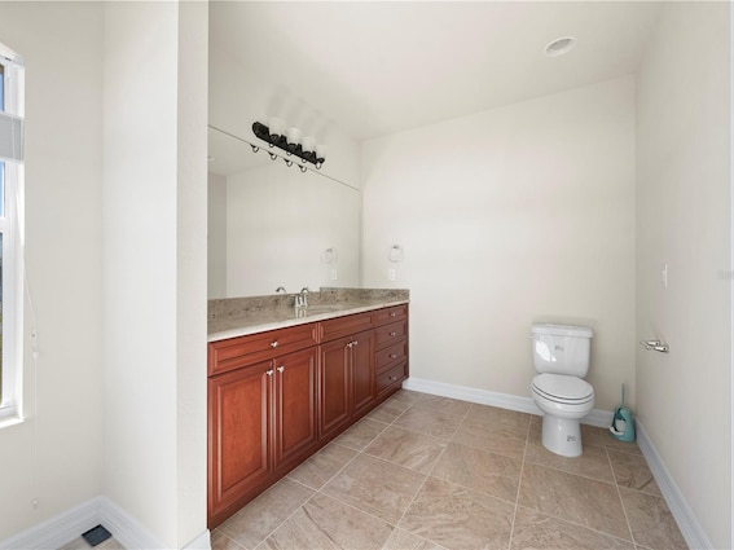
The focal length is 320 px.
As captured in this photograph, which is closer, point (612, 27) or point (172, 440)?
point (172, 440)

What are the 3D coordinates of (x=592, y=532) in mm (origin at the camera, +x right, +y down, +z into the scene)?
(1017, 1174, 1513)

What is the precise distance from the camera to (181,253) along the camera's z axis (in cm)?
123

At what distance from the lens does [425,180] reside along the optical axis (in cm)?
316

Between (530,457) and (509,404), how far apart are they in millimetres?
726

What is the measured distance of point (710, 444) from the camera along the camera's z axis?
133 cm

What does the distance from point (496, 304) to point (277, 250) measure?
1.94 m

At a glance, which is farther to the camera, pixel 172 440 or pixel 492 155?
pixel 492 155

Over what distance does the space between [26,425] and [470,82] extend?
327cm

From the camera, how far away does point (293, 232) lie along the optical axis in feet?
8.89

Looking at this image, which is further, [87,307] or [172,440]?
[87,307]

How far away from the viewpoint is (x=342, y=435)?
231 centimetres

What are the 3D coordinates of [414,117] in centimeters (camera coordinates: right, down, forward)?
(43, -146, 299)

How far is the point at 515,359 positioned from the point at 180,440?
253 centimetres

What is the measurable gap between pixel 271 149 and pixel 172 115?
4.02 ft

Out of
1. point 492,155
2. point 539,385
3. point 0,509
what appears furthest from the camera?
point 492,155

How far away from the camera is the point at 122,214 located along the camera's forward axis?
1.40 meters

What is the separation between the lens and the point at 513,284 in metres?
2.80

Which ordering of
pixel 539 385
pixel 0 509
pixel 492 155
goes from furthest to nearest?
pixel 492 155 → pixel 539 385 → pixel 0 509

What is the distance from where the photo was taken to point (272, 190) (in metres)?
2.49

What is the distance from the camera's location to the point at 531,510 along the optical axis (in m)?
1.64

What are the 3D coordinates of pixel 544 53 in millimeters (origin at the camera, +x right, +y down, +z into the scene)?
(1163, -1465, 2183)

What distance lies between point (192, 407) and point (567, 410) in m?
2.09
